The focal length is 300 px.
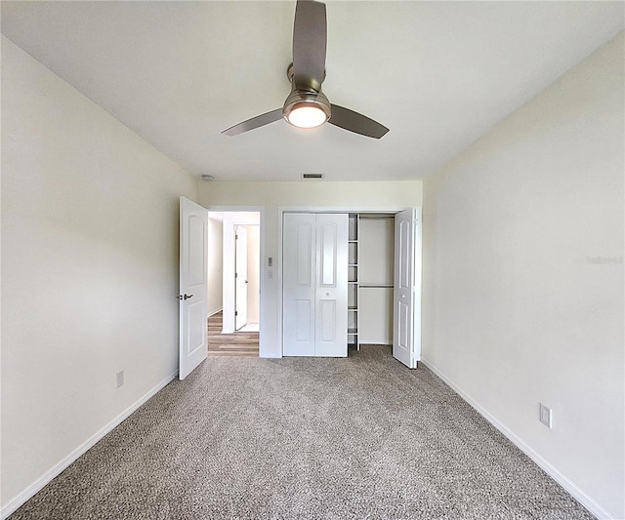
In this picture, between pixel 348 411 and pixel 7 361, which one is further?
pixel 348 411

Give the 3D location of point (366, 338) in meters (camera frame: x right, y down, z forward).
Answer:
(0.82, 1.18, 4.46)

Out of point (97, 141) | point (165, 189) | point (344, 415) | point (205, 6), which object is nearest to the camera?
point (205, 6)

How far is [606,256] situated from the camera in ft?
4.69

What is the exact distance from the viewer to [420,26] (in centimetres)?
133

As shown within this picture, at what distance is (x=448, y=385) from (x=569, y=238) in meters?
1.96

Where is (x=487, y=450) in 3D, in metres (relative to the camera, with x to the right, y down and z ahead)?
(1.17, 1.27, 1.97)

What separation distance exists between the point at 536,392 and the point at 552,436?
9.3 inches

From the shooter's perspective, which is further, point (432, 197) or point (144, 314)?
point (432, 197)

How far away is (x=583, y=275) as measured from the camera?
1551 mm

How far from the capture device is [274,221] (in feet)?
12.6

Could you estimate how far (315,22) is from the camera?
1.08 meters

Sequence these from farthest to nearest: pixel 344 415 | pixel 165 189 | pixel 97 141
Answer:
pixel 165 189, pixel 344 415, pixel 97 141

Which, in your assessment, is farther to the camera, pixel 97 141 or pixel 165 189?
pixel 165 189

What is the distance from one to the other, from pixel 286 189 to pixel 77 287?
2540 millimetres

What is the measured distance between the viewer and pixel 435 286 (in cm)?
337

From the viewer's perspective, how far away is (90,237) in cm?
199

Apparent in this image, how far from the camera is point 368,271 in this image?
4441 mm

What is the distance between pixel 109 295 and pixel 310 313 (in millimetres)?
2371

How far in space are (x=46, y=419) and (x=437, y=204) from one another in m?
3.71

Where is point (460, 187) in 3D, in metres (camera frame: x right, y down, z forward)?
(1.42, -0.69, 2.83)

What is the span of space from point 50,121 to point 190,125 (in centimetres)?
86

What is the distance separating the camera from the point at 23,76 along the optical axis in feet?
5.01
